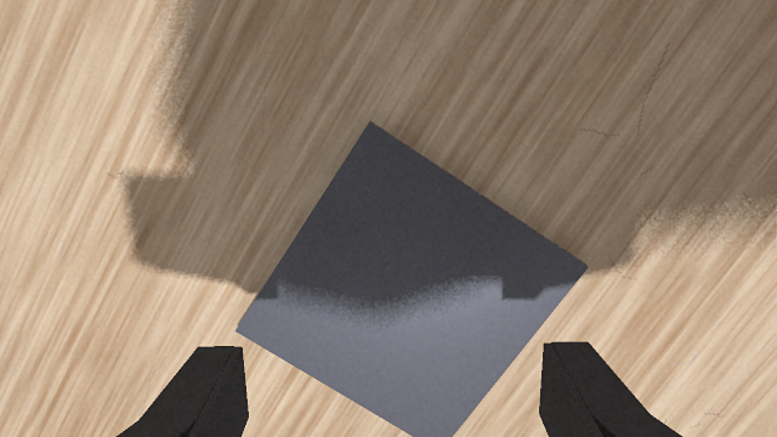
Q: Needed: the hand-frame displacement taking the fingertips to the tile. Use cm.
A: Right: 0.5 cm, then up: 0.0 cm, then forward: 4.9 cm.
Q: Needed: the hand-frame displacement taking the fingertips to the spot at pixel column 656, row 6. Use cm.
A: Right: 7.0 cm, then up: 8.0 cm, then forward: 5.3 cm.
Q: Needed: the hand-frame displacement taking the fingertips to the spot at pixel column 629, row 152. Use cm.
A: Right: 6.7 cm, then up: 4.1 cm, then forward: 5.2 cm.
Q: Needed: the hand-frame displacement taking the fingertips to the spot at pixel column 120, row 168. Use cm.
A: Left: 8.0 cm, then up: 3.6 cm, then forward: 5.6 cm.
